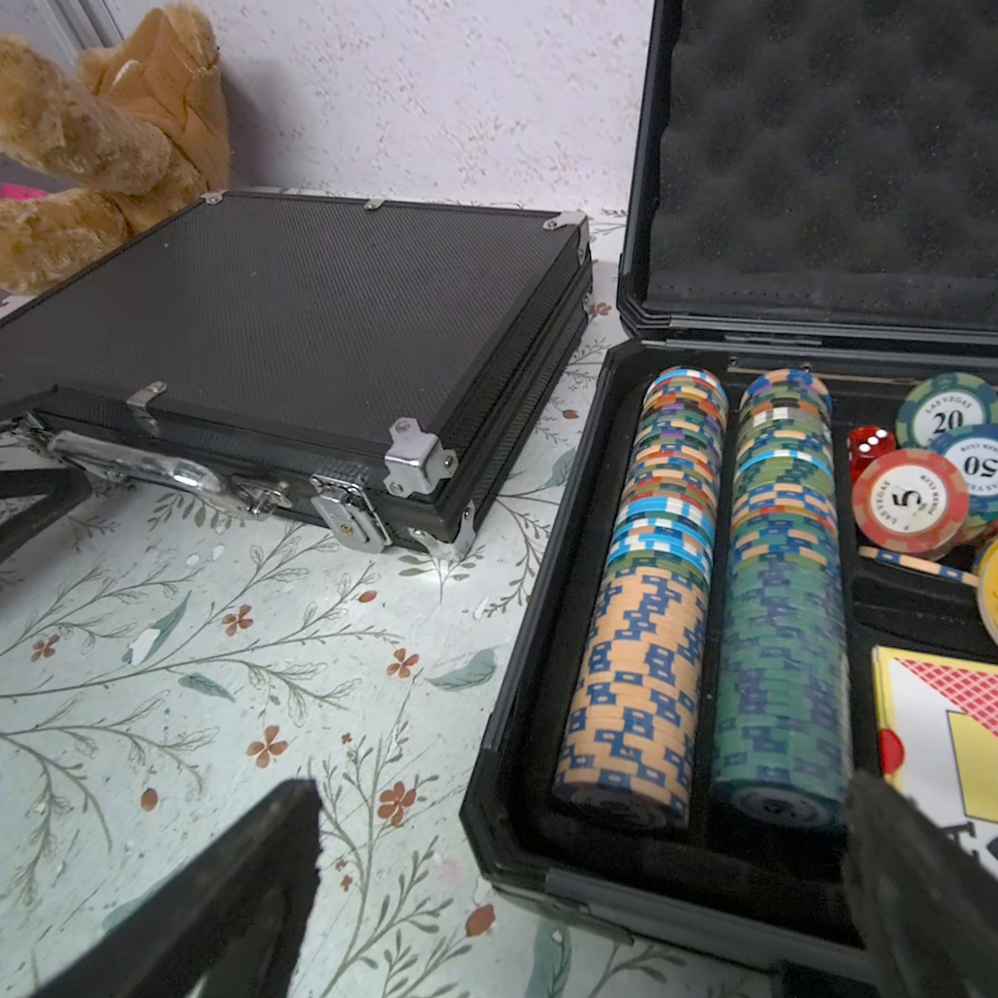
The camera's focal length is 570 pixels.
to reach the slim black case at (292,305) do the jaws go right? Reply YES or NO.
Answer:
NO
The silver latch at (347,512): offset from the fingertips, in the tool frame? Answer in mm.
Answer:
left by 105 millimetres, down by 28 millimetres, forward by 153 millimetres
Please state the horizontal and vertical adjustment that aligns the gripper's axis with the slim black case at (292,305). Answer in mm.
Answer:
left by 161 millimetres, up by 37 millimetres
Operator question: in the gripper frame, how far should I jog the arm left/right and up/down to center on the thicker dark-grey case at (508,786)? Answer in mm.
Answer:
left by 22 millimetres, down by 50 millimetres
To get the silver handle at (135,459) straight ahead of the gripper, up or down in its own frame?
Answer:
down
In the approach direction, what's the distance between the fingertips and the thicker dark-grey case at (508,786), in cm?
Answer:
around 4.4 centimetres
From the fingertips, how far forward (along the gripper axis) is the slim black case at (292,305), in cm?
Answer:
around 25.1 centimetres
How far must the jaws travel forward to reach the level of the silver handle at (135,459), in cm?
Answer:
around 18.9 centimetres
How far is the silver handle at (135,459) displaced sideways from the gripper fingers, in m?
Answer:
left by 0.222 metres
